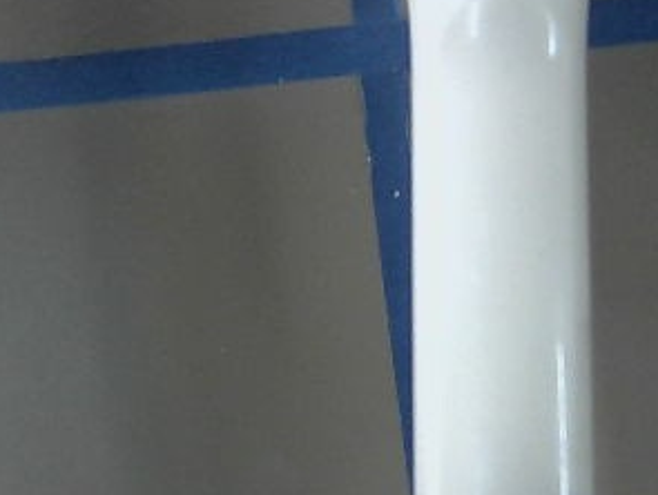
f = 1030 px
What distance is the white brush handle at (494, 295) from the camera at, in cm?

12.8 centimeters

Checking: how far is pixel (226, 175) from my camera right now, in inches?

8.6 inches

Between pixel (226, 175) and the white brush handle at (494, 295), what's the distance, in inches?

4.0 inches

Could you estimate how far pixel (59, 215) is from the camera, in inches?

8.8 inches

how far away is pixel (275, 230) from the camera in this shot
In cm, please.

22.0 centimeters

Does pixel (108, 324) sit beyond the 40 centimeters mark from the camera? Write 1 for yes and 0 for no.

0

